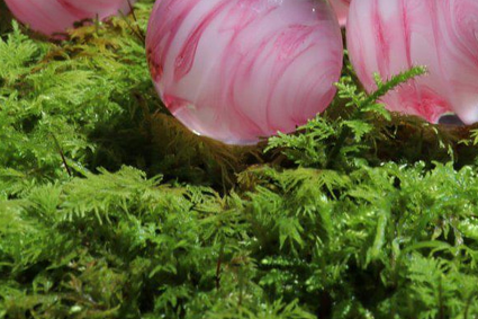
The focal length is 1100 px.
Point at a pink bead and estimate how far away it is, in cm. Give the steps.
Pixel: (244, 47)
Endpoints: (152, 11), (334, 81)
Size in the image = √((334 - 152)² + (81 - 11)²) = 195 px
Real size ≈ 1.6 cm
Depth = focal length × real size / size in the image = 1100 × 1.6 / 195 = 9.0 cm
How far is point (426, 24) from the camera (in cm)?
9.1
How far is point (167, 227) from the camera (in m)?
0.087
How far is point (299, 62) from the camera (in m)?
0.090
